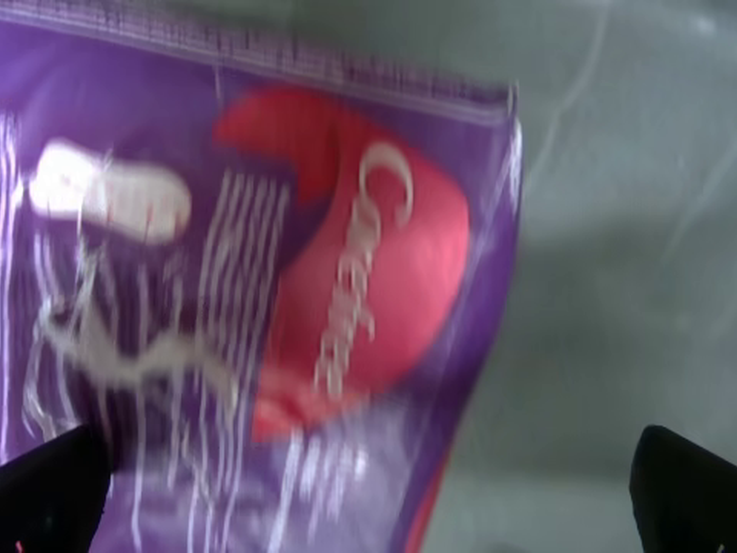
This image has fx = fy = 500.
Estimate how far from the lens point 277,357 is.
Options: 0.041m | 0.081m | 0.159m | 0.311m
0.081m
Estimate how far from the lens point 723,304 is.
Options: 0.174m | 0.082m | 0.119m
0.119m
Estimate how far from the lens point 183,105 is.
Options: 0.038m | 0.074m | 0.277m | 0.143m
0.074m
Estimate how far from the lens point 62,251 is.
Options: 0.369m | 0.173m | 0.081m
0.081m
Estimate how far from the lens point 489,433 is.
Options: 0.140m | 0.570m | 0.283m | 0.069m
0.140m
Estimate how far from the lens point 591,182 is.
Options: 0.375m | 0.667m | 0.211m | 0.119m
0.119m
